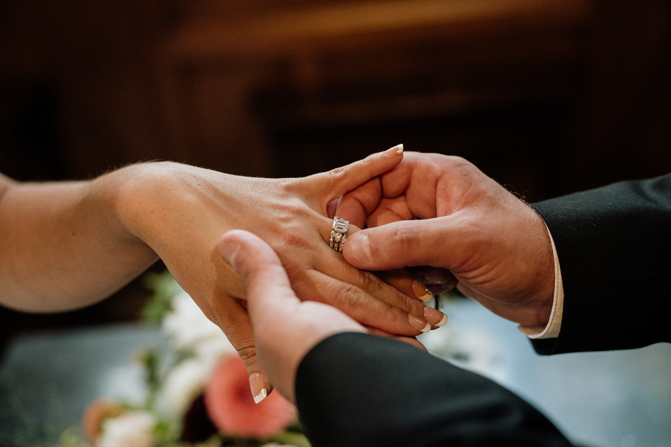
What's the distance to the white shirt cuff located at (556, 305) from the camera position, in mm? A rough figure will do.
306 mm
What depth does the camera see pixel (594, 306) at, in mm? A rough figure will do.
301 mm
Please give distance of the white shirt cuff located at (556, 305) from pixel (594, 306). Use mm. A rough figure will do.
20 mm
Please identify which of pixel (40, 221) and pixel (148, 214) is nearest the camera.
pixel (148, 214)
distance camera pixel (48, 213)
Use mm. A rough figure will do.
340 mm
